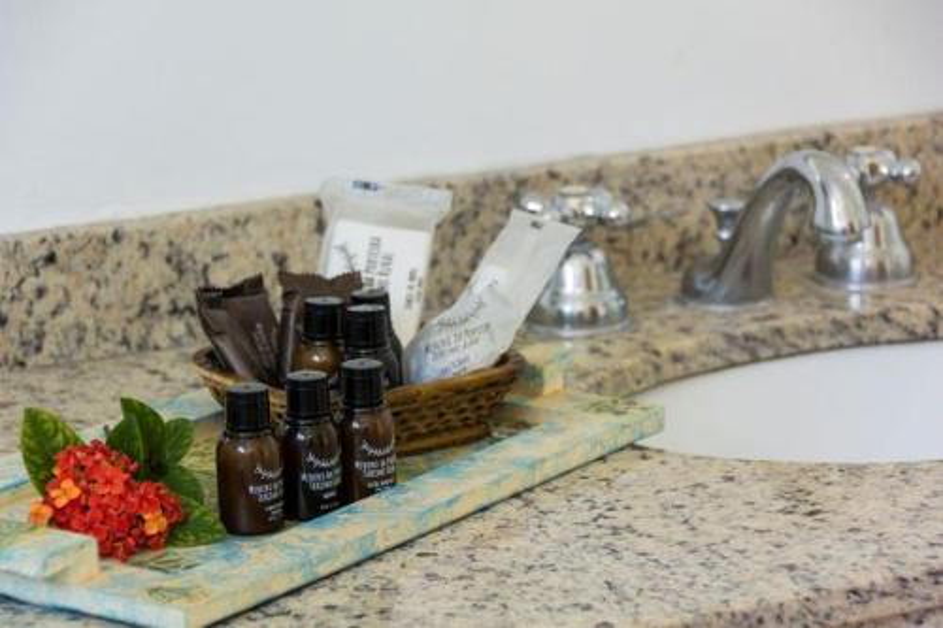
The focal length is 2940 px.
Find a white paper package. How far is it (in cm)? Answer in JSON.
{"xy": [491, 300], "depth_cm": 147.4}
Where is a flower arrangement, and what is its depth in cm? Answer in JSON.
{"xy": [117, 481], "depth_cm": 131.9}
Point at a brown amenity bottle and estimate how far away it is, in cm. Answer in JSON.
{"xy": [249, 464], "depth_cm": 133.4}
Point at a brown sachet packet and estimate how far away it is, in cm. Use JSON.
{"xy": [297, 306], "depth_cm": 145.9}
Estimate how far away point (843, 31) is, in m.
1.892
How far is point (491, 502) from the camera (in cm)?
140.2
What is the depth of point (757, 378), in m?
1.720
